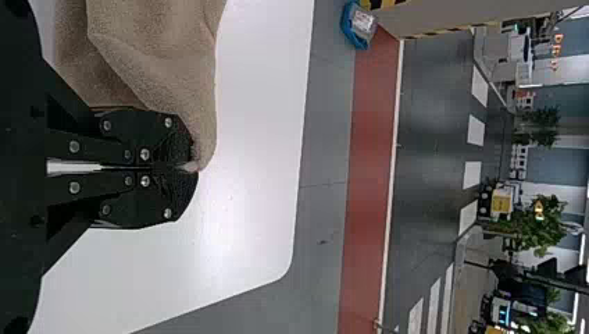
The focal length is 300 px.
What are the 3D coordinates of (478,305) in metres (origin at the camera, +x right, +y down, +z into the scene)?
(4.991, 3.881, 8.308)

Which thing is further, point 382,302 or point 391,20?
point 382,302

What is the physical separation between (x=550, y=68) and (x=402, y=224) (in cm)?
1195.8

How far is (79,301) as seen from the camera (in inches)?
12.35

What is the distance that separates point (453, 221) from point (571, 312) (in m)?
7.947

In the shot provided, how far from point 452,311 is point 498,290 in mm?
6045

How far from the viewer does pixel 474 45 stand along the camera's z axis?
18.623ft

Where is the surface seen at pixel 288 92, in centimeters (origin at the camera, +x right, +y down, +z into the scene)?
(-1.9, -12.9, 53.2)

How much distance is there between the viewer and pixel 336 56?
81.61 inches

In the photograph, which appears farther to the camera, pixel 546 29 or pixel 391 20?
pixel 546 29

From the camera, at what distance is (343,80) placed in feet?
7.095

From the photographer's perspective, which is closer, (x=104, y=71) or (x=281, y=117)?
(x=104, y=71)

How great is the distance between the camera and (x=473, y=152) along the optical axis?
6.404 metres

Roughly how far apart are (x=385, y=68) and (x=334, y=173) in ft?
3.893

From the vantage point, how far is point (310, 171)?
1.934 meters

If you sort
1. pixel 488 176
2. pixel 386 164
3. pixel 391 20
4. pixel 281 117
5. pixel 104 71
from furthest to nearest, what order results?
pixel 488 176, pixel 386 164, pixel 391 20, pixel 281 117, pixel 104 71

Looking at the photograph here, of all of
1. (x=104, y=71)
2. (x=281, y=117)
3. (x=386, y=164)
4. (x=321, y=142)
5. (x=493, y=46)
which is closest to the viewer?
(x=104, y=71)

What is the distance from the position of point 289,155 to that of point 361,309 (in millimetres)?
2614

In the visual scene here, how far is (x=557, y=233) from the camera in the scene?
7149mm

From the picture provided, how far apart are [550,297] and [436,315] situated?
24.445ft

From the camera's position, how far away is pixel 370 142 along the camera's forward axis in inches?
101.58

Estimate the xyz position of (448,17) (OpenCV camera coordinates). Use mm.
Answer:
(1139, -1133, 2286)

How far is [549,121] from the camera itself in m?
11.512
